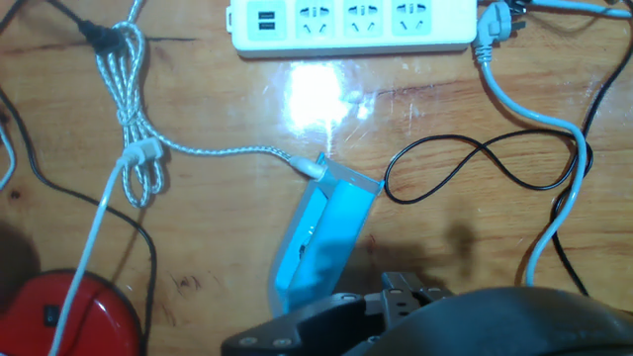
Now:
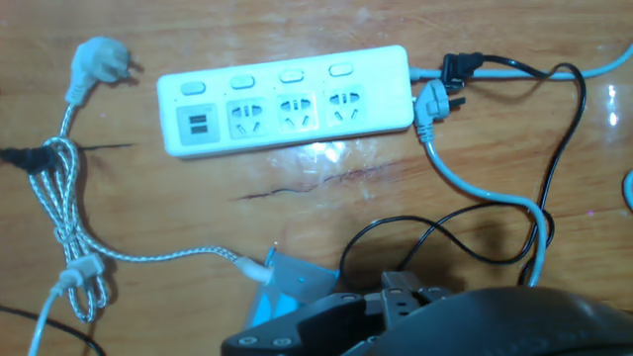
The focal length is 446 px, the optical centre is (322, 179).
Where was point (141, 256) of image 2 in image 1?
[197, 149]
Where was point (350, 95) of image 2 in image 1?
[417, 6]
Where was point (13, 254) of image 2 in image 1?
[70, 135]
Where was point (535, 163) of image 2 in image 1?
[582, 97]
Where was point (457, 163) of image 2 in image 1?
[508, 89]
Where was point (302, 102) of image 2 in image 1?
[369, 8]
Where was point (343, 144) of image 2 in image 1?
[400, 60]
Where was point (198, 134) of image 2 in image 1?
[265, 31]
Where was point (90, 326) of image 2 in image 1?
[140, 213]
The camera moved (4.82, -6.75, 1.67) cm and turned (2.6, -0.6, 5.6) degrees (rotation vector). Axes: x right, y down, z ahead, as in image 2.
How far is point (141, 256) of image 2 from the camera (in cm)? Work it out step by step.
Same point in image 1: (197, 149)
Lens distortion: small
Corrected for the turn = (197, 149) rotated by (-2.6, 0.6, -5.6) degrees = (201, 181)
Shift in y = 181 - 256 = -75 px
Pixels from centre = 181 - 179 = 2 px
Depth = (focal length * move down - pixels from centre * move ahead) / shift = (446 * (-6.75) - 2 * 1.67) / (-75) = (-3010.5 - 3.34) / (-75) = -3013.84 / (-75) = 40.2 cm
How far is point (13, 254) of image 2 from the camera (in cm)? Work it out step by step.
Same point in image 1: (70, 135)
Lens distortion: small
Corrected for the turn = (70, 135) rotated by (-2.6, 0.6, -5.6) degrees = (75, 180)
Shift in y = 180 - 254 = -74 px
Pixels from centre = 180 - 179 = 1 px
Depth = (focal length * move down - pixels from centre * move ahead) / shift = (446 * (-6.75) - 1 * 1.67) / (-74) = (-3010.5 - 1.67) / (-74) = -3012.17 / (-74) = 40.7 cm
